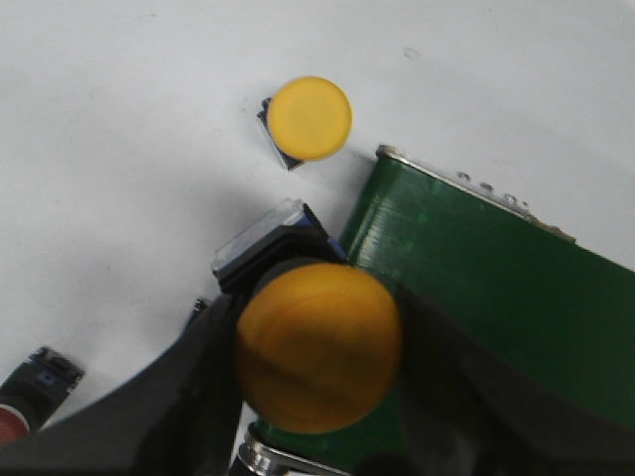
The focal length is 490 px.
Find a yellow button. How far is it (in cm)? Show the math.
Location: (310, 114)
Edge pixels: (294, 80), (325, 157)
Span in the image = √((325 - 294)² + (157 - 80)²) = 83 px
True span ≈ 3.7 cm
Depth = focal length · true span / span in the image = 490 · 3.7 / 83 = 21.8 cm
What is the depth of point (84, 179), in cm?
27.5
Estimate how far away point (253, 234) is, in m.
0.169
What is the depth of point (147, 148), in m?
0.279
